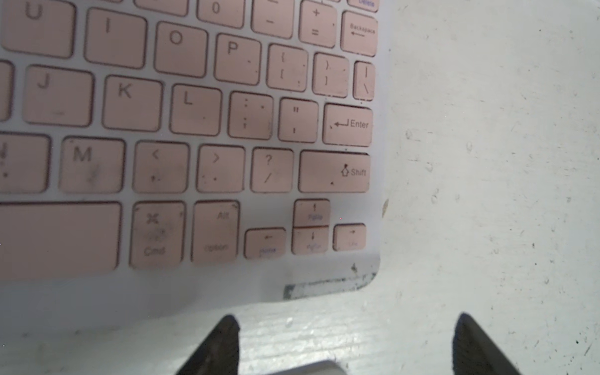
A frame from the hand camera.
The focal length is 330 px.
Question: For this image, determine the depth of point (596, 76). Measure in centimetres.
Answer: Approximately 17.8 centimetres.

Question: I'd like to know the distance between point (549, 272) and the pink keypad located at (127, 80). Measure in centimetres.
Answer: Roughly 21.8 centimetres.

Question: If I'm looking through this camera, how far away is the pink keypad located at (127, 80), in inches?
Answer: About 3.8 inches.

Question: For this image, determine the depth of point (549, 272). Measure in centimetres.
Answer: 17.9 centimetres.

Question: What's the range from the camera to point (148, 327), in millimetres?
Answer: About 111 millimetres from the camera.

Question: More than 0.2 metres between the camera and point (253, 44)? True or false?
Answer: False

